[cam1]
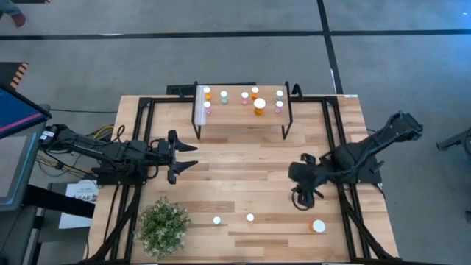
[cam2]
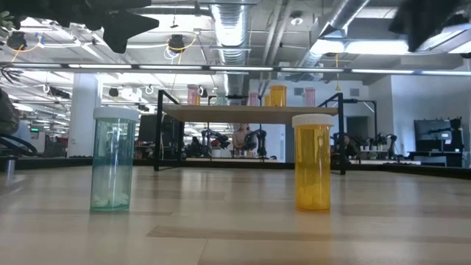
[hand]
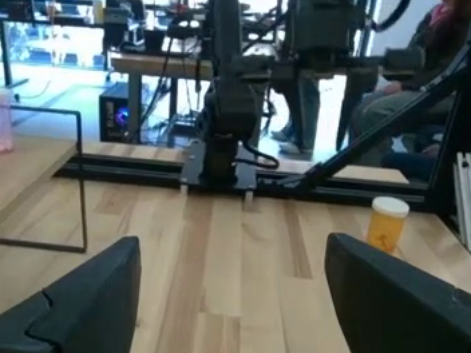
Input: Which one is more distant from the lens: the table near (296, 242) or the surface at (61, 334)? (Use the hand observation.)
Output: The table near (296, 242) is further away.
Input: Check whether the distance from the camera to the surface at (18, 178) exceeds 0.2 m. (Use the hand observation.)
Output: yes
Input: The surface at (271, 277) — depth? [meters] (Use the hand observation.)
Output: 0.532 m or so.
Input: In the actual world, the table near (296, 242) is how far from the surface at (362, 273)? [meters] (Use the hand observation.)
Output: approx 0.534 m
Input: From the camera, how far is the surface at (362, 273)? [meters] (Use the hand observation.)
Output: 0.090 m, roughly.
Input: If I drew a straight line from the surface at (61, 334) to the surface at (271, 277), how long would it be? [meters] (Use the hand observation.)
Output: About 0.489 m.
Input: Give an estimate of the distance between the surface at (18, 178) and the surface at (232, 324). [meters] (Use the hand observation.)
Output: Best guess: 0.256 m.
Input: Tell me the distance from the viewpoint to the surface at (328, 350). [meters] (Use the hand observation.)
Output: Looks like 0.432 m.
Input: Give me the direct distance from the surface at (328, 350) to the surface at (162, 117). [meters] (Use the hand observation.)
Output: Roughly 2.713 m in a straight line.
